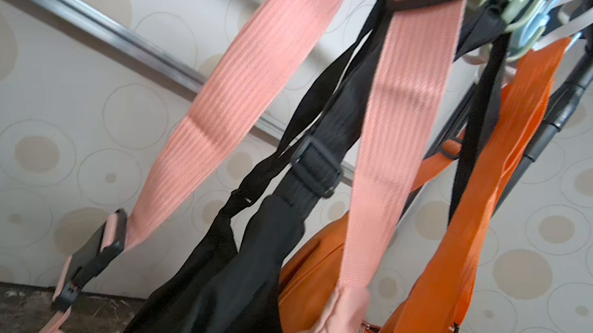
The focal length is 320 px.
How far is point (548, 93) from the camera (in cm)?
26.3
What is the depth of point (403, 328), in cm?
22.0
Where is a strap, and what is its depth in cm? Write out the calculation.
Position in the image: (284, 29)
Edges: (222, 57), (274, 96)
Span in the image = sqrt((274 - 222)^2 + (96 - 57)^2) = 65 px
Real span ≈ 3.5 cm
Distance = focal length * real span / span in the image = 320 * 3.5 / 65 = 17.2 cm
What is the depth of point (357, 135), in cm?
18.7
